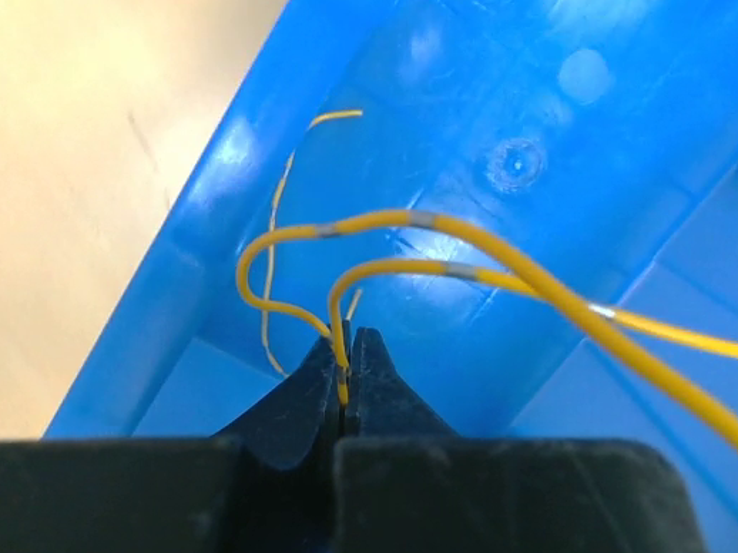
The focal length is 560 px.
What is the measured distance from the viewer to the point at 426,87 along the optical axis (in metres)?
0.18

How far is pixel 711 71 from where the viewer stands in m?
0.18

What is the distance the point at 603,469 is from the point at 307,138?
0.522 feet

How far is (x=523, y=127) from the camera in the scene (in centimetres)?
18.4

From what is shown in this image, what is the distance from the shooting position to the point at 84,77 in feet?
0.55

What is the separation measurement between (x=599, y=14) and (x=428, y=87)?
2.35 inches

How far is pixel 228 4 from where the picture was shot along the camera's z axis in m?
0.17

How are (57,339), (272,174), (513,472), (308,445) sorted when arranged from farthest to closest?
(57,339) > (272,174) > (308,445) > (513,472)

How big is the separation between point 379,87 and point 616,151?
8.4 centimetres

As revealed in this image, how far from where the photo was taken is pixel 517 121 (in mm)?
183

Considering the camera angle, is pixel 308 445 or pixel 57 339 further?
pixel 57 339

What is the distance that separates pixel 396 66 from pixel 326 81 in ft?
0.08

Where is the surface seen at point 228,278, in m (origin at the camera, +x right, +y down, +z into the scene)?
(-0.048, 0.001, 0.190)

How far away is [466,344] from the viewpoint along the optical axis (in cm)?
20.8

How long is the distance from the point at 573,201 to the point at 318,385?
0.432 ft

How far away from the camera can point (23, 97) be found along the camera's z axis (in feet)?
0.55

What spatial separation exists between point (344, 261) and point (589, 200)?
8.8cm

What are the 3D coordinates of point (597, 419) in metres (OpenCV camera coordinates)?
(0.077, 0.048, 0.185)

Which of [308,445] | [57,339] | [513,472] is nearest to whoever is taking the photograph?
[513,472]

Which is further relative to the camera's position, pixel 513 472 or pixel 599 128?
pixel 599 128

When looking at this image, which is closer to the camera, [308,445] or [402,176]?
[308,445]

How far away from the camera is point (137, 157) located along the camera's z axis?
0.18 m

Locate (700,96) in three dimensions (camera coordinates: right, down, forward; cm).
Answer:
(11.2, -6.1, 18.5)
